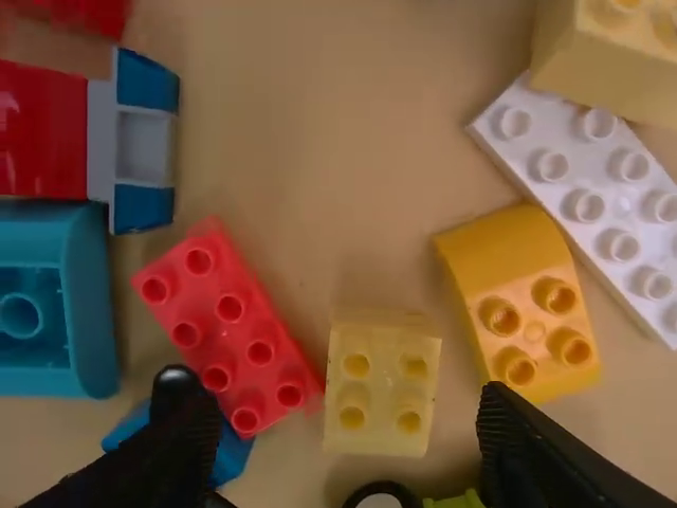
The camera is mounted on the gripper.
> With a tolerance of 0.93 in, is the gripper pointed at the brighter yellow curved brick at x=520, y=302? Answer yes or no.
no
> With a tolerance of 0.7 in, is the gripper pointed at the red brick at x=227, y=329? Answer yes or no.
no
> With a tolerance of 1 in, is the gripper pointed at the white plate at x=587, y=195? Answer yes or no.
no
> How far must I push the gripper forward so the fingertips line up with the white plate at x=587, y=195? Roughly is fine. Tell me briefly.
Roughly 2 in ahead of the tips.
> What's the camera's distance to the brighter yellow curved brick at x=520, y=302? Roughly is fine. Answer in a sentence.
It's 5 in away.
